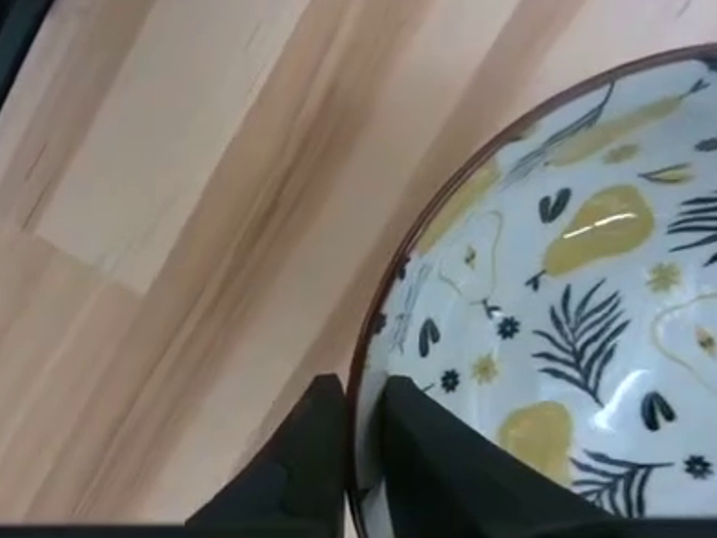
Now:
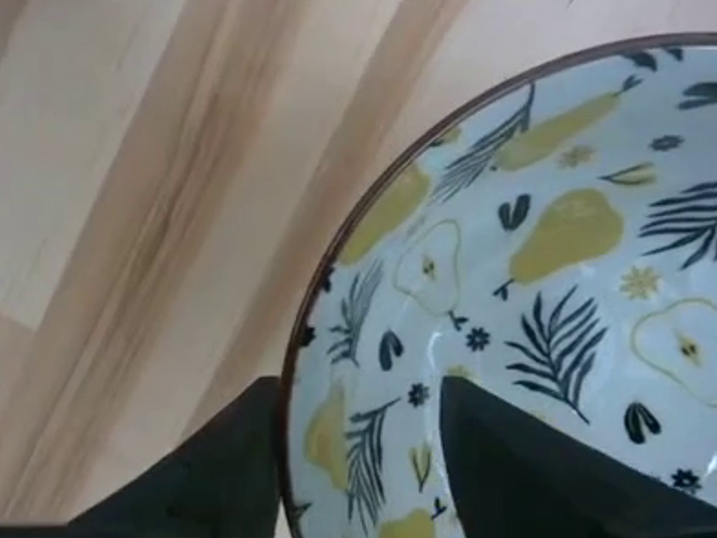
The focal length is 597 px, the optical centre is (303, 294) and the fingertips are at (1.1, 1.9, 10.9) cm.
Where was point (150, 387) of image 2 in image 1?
[248, 356]
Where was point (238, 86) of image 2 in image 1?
[354, 79]
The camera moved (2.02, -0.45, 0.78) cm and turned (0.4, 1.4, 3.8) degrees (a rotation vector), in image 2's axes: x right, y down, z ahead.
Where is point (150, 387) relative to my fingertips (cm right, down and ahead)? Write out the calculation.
Same point in image 1: (248, 356)
Lens distortion: small
Without the rotation = (248, 356) rotated by (-0.4, -1.4, -3.8) degrees = (238, 364)
Disparity in x = 238 - 150 = 88 px
Pixels from centre = 238 - 303 = -65 px
Depth = (focal length * move right - pixels from centre * move ahead) / disparity = (597 * 2.02 - (-65) * 0.78) / 88 = (1205.94 - (-50.7)) / 88 = 1256.64 / 88 = 14.3 cm
Right of the camera = (x - centre x) * depth / focal length = (150 - 303) * 14.3 / 597 = -3.7 cm
Down from the camera = (y - centre y) * depth / focal length = (387 - 294) * 14.3 / 597 = 2.2 cm
From the fingertips = (right, down, depth) - fingertips = (-3.7, 2.2, 14.3) - (1.1, 1.9, 10.9) = (-4.8, 0.3, 3.4) cm
Would the fingertips close on that exact spot? no
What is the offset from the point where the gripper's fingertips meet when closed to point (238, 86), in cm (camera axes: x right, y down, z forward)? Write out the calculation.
Same point in image 1: (354, 79)
Lens distortion: small
Without the rotation = (354, 79) rotated by (-0.4, -1.4, -3.8) degrees = (325, 82)
Disparity in x = 325 - 238 = 87 px
Pixels from centre = 325 - 303 = 22 px
Depth = (focal length * move right - pixels from centre * move ahead) / disparity = (597 * 2.02 - 22 * 0.78) / 87 = (1205.94 - 17.16) / 87 = 1188.78 / 87 = 13.7 cm
Right of the camera = (x - centre x) * depth / focal length = (238 - 303) * 13.7 / 597 = -1.5 cm
Down from the camera = (y - centre y) * depth / focal length = (86 - 294) * 13.7 / 597 = -4.8 cm
From the fingertips = (right, down, depth) - fingertips = (-1.5, -4.8, 13.7) - (1.1, 1.9, 10.9) = (-2.6, -6.7, 2.8) cm
Would the fingertips close on that exact spot? no
